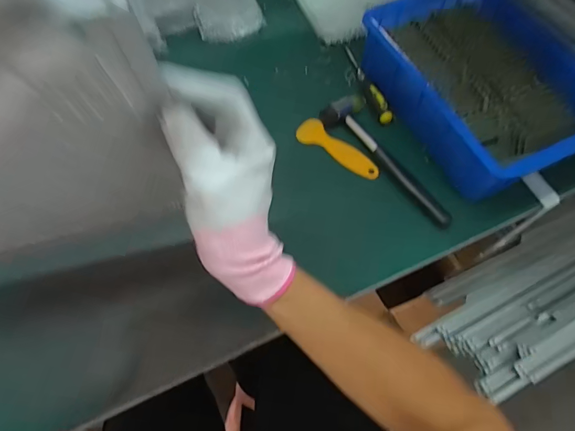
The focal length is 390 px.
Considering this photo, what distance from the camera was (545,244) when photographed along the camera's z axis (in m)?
0.63

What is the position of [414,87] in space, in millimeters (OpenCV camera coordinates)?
(163, -164, 493)

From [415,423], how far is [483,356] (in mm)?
317

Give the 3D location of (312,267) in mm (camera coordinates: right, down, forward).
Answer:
(36, 75, 554)

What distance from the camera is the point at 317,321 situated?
0.944 ft

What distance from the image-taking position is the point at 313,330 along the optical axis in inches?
11.42

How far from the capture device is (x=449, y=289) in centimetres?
62.2

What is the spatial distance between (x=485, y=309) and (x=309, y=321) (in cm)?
41.7

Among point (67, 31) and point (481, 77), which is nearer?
point (67, 31)

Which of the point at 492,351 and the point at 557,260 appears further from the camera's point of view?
the point at 557,260

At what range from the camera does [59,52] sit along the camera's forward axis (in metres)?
0.17

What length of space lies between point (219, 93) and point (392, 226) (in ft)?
1.13

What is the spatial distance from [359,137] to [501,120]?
179 millimetres

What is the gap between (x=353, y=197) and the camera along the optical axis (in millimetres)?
539

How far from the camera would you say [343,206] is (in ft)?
1.78

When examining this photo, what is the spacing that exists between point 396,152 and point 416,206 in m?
0.08

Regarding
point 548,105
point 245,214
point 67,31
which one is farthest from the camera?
point 548,105

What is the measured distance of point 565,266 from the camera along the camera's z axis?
23.88 inches

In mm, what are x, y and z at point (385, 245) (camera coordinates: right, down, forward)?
(132, 40, 517)

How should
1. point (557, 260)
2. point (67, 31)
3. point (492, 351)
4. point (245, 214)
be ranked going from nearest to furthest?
point (67, 31)
point (245, 214)
point (492, 351)
point (557, 260)

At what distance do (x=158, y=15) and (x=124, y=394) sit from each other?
1.700ft

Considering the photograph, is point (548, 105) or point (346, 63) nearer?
point (548, 105)

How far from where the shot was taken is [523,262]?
24.29 inches
